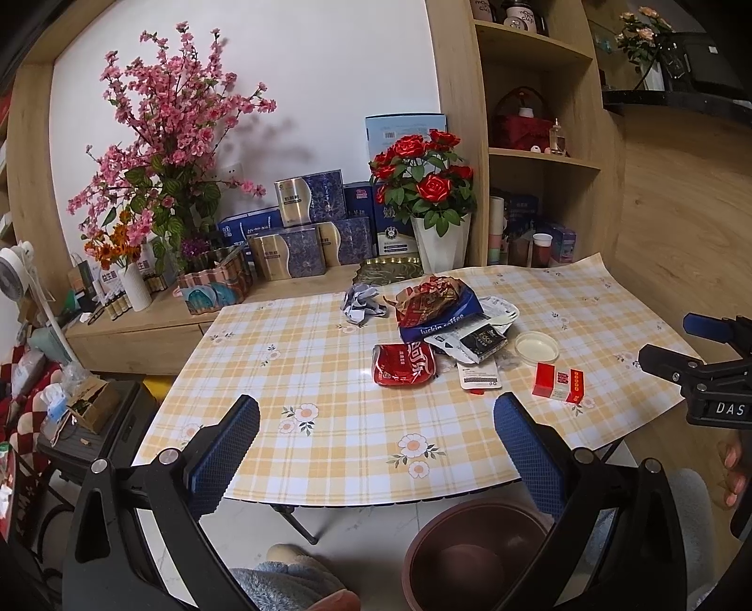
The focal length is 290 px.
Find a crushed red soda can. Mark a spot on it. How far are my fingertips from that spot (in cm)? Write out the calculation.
Where the fingertips would meet: pixel (373, 388), depth ≈ 13.1 cm
Crushed red soda can: pixel (398, 364), depth ≈ 46.5 cm
Forward = object depth - fingertip depth = 46.5 - 13.1 = 33.4 cm
Right of the fingertips ≈ 4.0 cm
Down from the fingertips ≈ 4.9 cm
Distance = √(forward² + right² + down²) = √(33.4² + 4.0² + 4.9²) = 34.0 cm
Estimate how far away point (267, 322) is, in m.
0.673
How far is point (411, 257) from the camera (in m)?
0.985
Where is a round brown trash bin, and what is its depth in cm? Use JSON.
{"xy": [484, 531], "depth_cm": 43.5}
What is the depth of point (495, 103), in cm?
76.5
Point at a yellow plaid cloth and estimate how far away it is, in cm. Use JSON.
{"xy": [338, 438], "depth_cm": 38.5}
